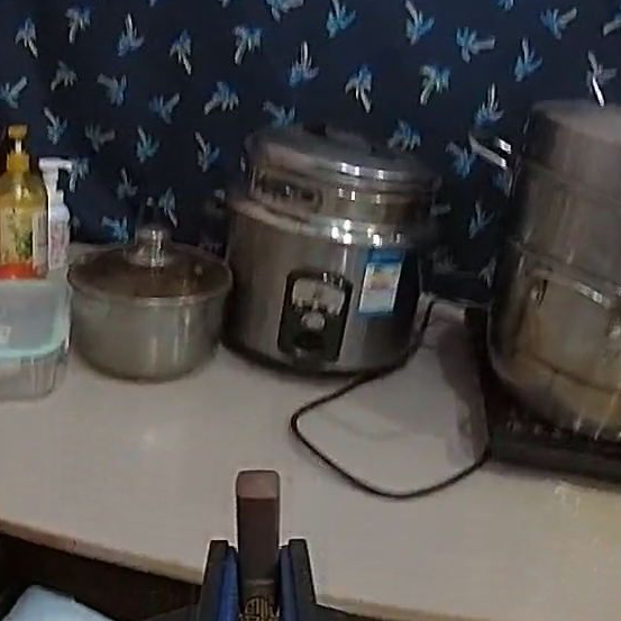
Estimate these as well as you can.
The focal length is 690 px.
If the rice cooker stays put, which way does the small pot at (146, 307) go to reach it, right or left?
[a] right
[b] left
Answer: a
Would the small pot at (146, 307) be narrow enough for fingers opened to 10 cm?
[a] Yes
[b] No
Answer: b
